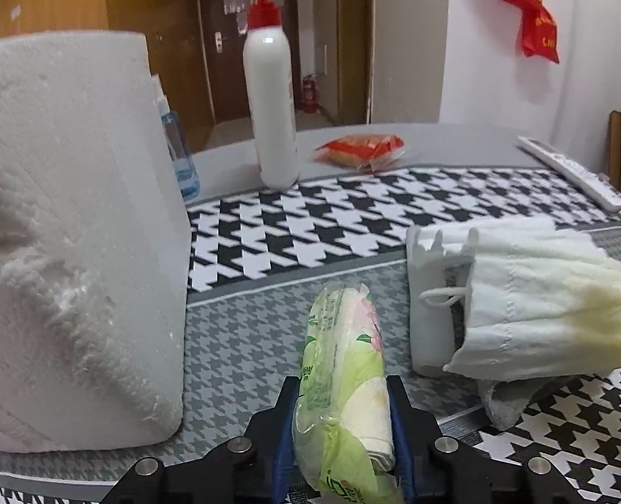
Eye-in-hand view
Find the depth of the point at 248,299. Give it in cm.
18.1
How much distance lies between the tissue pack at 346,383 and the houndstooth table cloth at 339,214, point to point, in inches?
6.6
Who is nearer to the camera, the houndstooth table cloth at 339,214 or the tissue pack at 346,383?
tissue pack
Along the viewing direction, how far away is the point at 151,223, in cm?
14.6
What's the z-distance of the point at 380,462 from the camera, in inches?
2.7
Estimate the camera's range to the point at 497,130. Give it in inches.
17.2
